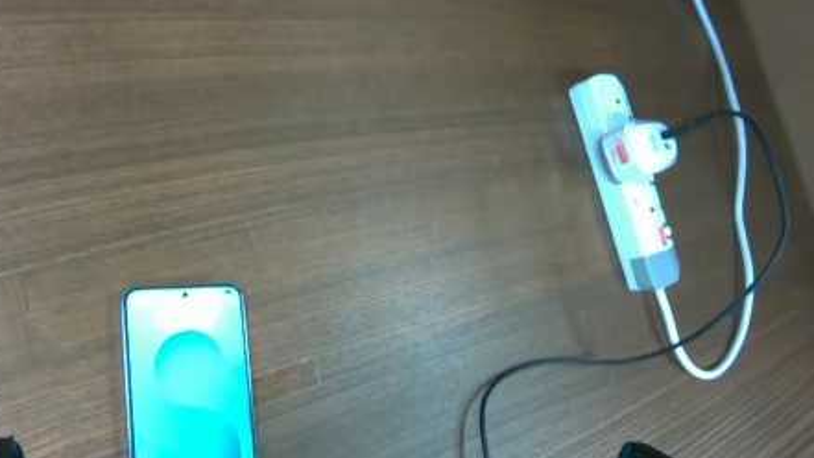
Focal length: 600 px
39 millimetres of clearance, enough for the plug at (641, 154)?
Nope
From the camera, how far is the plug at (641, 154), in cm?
51.3 centimetres
